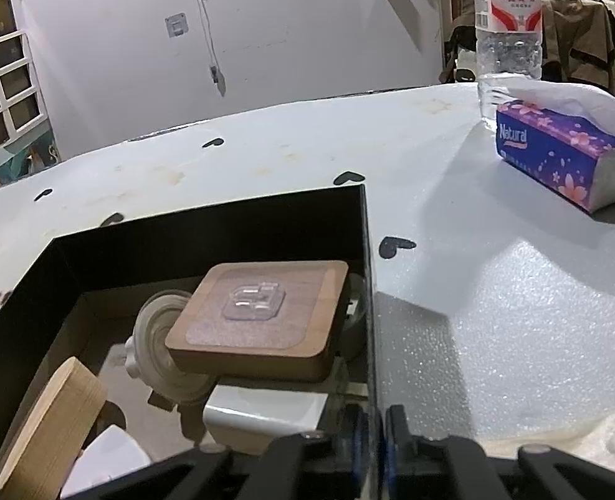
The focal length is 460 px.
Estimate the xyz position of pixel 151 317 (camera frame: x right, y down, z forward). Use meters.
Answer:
(-0.073, 0.029, 0.206)

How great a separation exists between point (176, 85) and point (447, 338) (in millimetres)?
1132

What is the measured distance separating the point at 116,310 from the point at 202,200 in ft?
0.516

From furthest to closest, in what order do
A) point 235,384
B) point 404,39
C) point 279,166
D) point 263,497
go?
1. point 404,39
2. point 279,166
3. point 235,384
4. point 263,497

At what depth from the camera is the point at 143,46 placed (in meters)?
1.094

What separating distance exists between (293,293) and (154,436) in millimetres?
99

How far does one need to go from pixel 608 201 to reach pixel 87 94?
1.285m

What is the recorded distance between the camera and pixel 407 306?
24.7 centimetres

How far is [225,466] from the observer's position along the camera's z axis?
3.13 inches

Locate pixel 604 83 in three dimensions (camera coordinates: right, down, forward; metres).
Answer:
(0.697, -0.431, 0.912)

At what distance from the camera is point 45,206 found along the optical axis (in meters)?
0.517

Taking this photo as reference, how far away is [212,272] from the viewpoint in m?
0.232

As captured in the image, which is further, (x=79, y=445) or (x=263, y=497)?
(x=79, y=445)

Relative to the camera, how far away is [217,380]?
0.189m

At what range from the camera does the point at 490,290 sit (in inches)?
9.59

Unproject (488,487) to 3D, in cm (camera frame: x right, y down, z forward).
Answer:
(2.8, 3.8, 6.3)

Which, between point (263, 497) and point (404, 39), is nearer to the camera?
point (263, 497)

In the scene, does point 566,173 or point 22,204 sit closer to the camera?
point 566,173

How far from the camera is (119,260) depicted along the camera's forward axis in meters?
0.265

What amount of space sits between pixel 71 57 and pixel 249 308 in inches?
48.96

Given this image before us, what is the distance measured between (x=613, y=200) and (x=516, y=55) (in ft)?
0.602

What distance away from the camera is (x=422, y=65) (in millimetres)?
1092

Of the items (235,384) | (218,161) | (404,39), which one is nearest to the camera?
(235,384)
